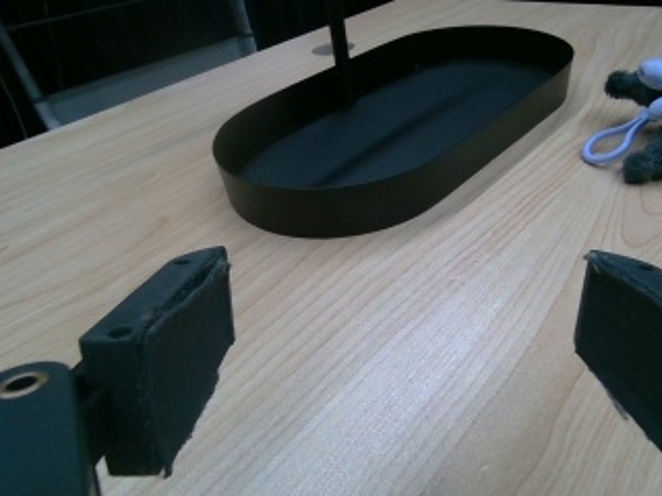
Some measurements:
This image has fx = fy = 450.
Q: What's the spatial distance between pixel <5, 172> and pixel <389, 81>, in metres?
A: 0.324
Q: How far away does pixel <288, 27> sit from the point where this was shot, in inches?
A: 72.6
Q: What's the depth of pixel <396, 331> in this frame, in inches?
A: 7.2
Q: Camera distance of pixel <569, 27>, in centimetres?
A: 45.4
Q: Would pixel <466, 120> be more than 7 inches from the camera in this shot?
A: yep
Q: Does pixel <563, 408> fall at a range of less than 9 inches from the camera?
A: yep
